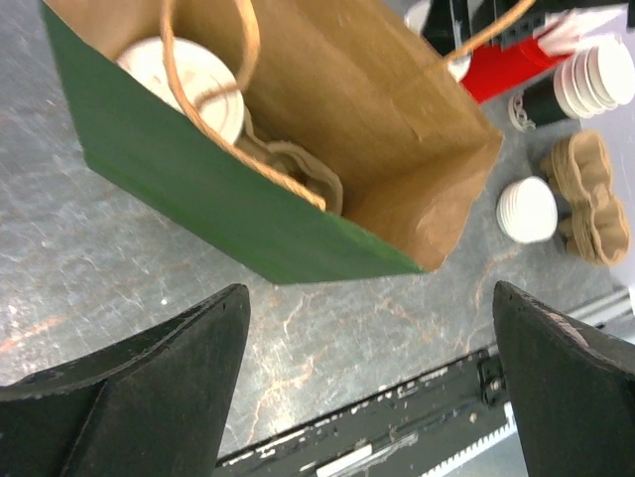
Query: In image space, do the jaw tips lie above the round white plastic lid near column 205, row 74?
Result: No.
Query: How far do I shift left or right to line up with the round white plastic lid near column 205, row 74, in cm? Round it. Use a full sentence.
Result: To line the gripper up with the round white plastic lid near column 205, row 74, it needs to move 12 centimetres left.
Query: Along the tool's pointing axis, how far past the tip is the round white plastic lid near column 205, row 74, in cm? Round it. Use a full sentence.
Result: The approach-axis offset between the TCP and the round white plastic lid near column 205, row 74 is 20 centimetres.
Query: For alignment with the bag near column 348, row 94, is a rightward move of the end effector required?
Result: no
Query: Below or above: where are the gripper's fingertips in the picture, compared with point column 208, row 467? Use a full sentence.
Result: The gripper's fingertips appear above point column 208, row 467 in the picture.
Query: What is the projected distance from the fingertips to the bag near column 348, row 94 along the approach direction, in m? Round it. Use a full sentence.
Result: Along the gripper's pointing direction, the bag near column 348, row 94 lies ahead of the fingertips by 0.20 metres.
